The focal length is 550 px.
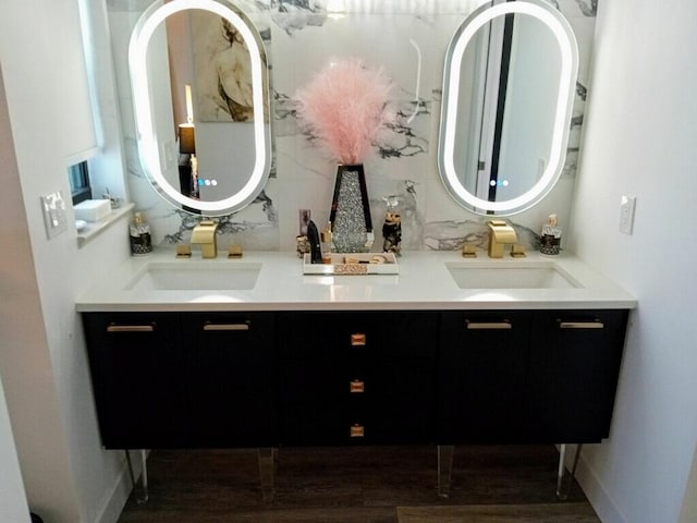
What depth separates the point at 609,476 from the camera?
2.00 metres

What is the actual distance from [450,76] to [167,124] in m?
1.12

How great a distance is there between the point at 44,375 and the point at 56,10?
1.14 metres

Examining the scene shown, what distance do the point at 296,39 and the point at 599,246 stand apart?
137 centimetres

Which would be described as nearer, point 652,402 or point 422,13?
point 652,402

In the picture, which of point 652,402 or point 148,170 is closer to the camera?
point 652,402

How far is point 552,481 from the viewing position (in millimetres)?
2238

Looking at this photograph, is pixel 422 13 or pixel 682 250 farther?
pixel 422 13

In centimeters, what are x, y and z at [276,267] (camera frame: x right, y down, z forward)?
(-28, 2, 213)

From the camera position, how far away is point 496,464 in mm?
2332

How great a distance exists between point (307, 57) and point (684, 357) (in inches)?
63.2

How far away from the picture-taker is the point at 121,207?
7.14 ft

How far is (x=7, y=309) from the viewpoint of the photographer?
1.54m

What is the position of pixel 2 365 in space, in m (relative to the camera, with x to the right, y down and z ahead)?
(-1.00, 0.30, 1.60)

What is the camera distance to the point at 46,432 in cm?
168

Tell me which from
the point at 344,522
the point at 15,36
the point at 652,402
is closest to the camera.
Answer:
the point at 15,36

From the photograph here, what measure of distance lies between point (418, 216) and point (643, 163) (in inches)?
33.7

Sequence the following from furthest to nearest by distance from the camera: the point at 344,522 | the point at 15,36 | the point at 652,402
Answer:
the point at 344,522, the point at 652,402, the point at 15,36

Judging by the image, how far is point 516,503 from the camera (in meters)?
2.13

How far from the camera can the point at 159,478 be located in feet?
7.39

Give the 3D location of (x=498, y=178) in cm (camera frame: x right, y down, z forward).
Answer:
(62, -34, 228)

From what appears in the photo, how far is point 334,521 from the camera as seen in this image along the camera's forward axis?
2.05m

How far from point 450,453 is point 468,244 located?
0.84m
